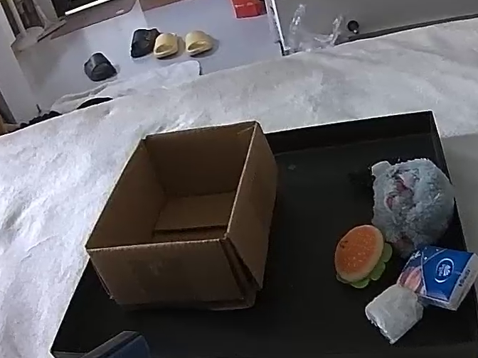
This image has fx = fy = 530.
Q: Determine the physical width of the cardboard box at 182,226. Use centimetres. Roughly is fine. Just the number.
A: 17
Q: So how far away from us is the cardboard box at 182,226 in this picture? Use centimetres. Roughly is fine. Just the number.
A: 57
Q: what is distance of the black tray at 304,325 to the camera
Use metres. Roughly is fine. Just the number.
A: 0.46
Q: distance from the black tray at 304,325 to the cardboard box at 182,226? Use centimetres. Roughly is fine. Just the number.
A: 20
